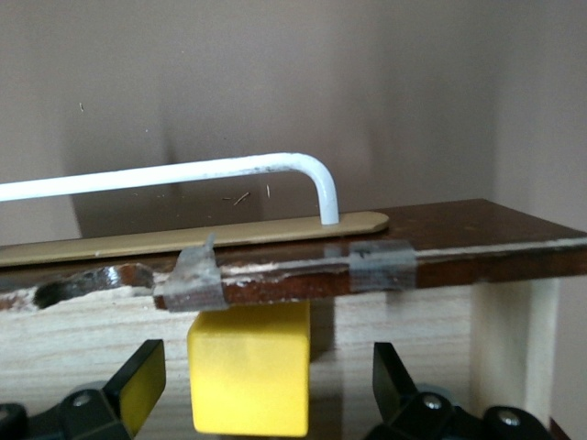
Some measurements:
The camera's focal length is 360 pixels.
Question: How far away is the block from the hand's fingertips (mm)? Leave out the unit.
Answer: 23

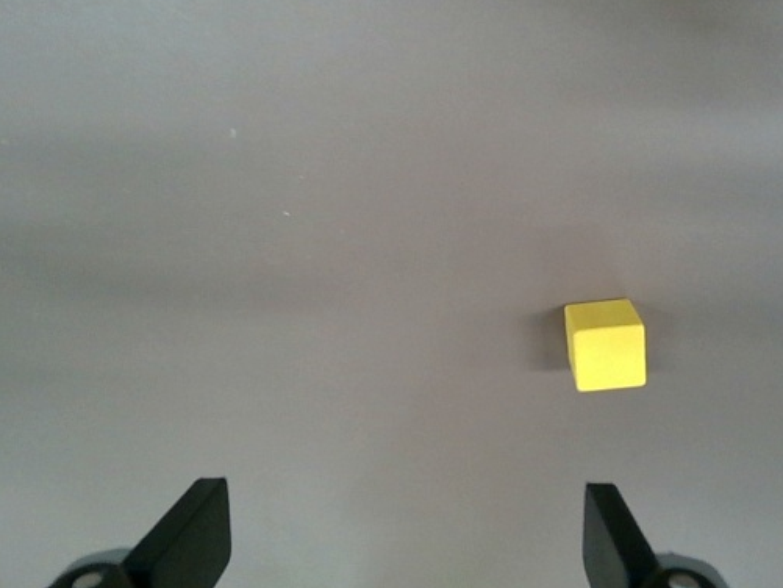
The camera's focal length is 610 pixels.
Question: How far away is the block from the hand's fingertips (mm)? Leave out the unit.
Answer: 286

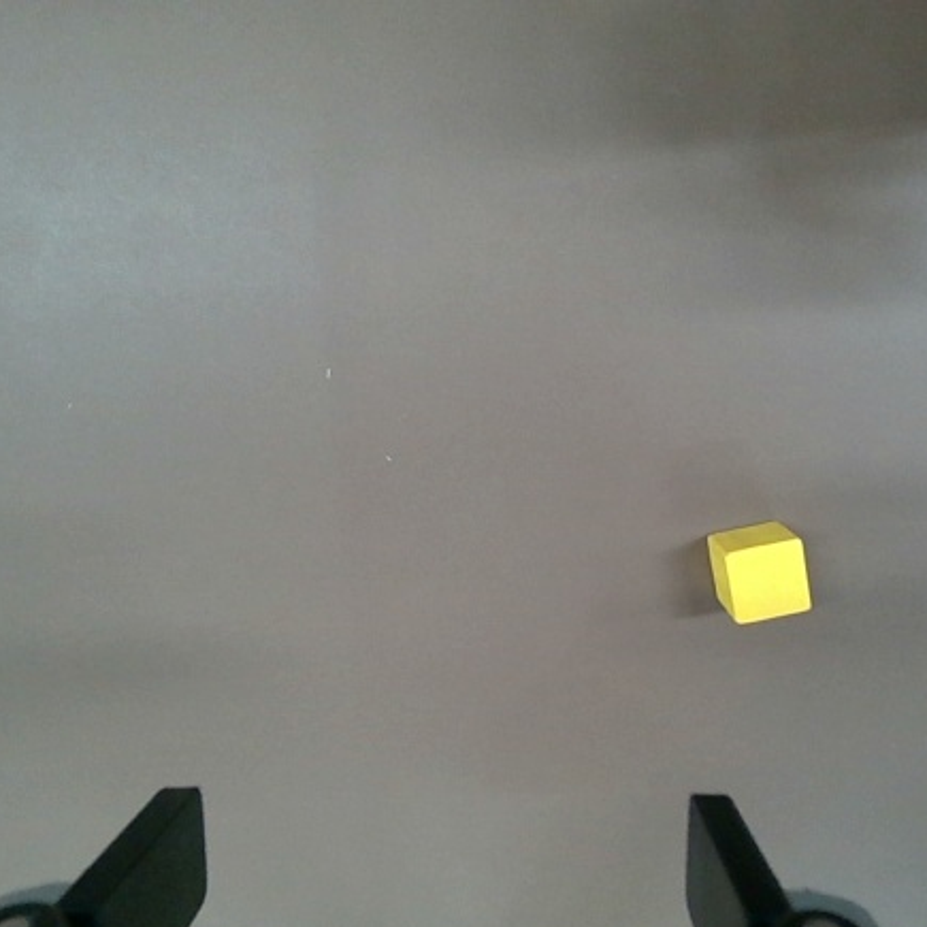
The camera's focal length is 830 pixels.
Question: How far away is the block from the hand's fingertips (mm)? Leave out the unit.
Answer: 392

